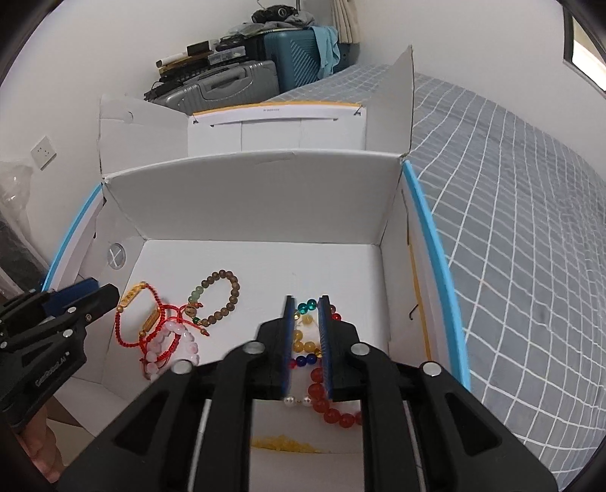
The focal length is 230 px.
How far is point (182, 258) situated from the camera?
262 mm

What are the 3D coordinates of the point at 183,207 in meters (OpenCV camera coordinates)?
(-0.140, -0.043, 0.230)

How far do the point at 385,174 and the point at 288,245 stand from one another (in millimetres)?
136

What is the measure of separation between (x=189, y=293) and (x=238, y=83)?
0.698 m

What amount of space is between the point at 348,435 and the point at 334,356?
0.477 feet

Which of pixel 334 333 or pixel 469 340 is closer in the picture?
pixel 334 333

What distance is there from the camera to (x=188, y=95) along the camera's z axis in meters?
0.503

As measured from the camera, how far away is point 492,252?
25.4 cm

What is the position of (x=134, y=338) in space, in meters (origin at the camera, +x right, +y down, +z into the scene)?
(-0.204, 0.107, 0.199)

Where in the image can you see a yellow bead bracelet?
[303, 343]

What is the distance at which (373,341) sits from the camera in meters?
0.199

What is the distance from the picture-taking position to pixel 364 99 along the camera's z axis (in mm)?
636

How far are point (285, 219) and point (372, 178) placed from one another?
0.100 meters

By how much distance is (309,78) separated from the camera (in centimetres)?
77.1

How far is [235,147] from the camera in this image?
1.279ft

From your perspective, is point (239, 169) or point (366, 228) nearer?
point (239, 169)

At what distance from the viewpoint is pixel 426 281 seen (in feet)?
0.418
